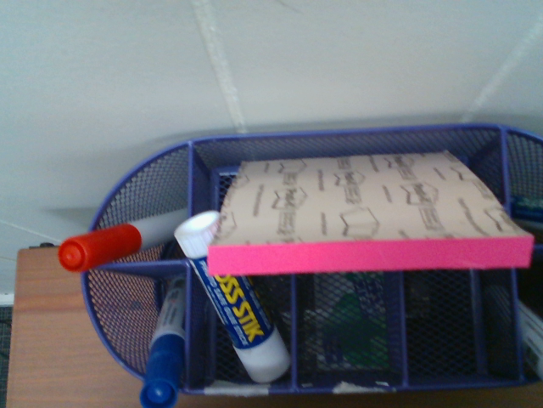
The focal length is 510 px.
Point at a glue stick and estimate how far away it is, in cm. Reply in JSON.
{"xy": [236, 307], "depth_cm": 21.0}
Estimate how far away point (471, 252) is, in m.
0.162
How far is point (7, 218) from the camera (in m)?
0.379
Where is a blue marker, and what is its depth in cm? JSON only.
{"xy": [165, 374], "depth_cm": 18.8}
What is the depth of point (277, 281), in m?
0.257
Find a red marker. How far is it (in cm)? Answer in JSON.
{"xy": [100, 247], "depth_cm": 20.1}
